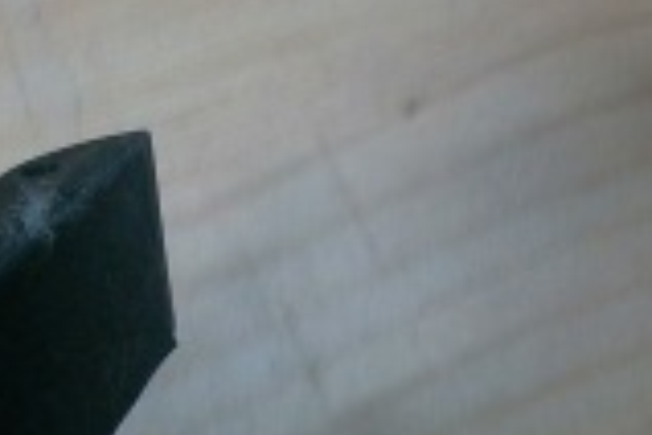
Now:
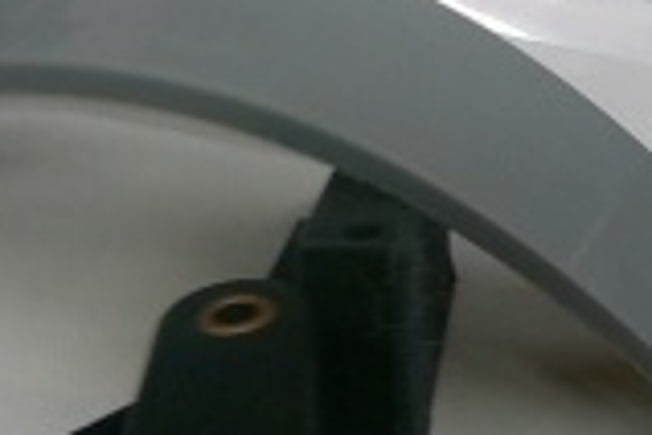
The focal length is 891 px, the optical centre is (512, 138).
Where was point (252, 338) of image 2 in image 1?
on the gripper
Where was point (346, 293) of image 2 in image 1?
on the gripper
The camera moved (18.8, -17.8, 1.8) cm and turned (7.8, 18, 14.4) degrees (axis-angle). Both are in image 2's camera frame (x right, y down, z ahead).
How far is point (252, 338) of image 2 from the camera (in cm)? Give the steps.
Match in image 1: it moves with the camera, so can't triangulate
Depth by eye ≈ 6.6 cm
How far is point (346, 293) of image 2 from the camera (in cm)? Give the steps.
Match in image 1: it moves with the camera, so can't triangulate
Depth by eye ≈ 7.2 cm
